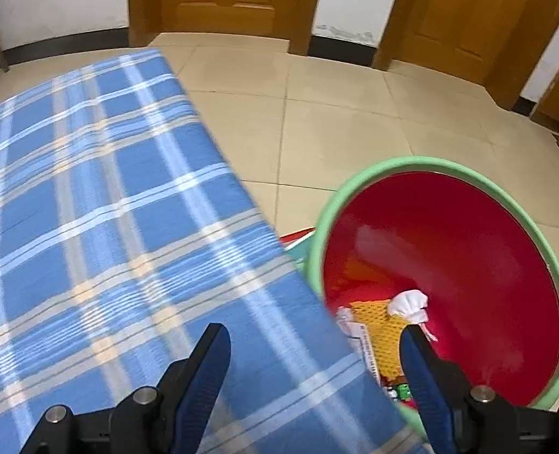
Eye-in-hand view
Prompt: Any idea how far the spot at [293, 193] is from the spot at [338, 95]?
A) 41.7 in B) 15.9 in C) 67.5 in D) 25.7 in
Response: D)

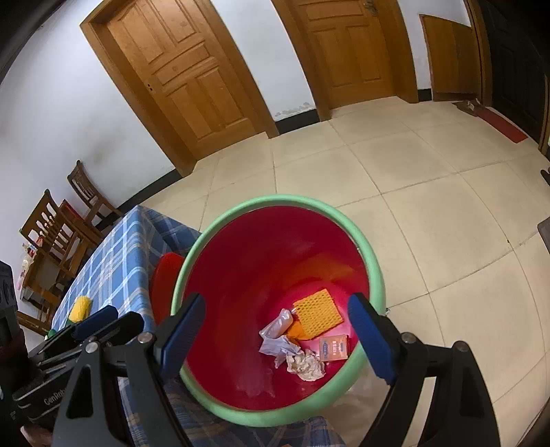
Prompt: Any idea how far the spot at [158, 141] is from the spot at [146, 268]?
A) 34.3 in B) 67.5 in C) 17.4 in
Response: B)

